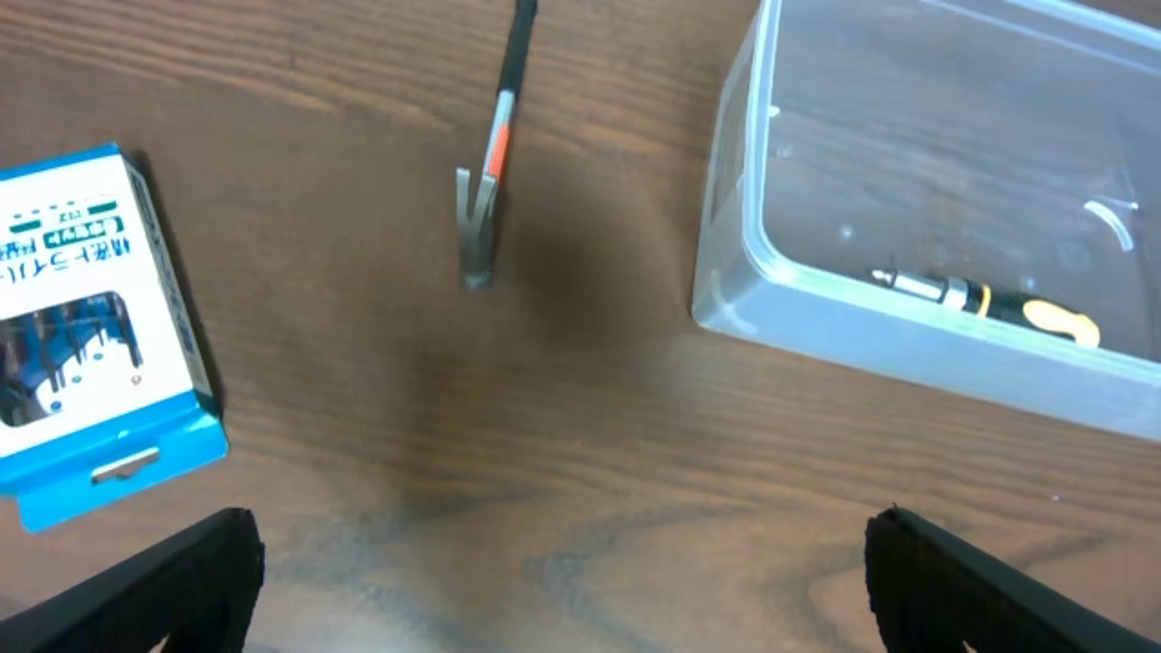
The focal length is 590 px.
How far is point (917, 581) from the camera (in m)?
0.083
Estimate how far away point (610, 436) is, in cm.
27.8
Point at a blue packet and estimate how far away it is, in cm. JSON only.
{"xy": [91, 327], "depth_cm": 23.9}
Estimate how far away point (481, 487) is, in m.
0.261
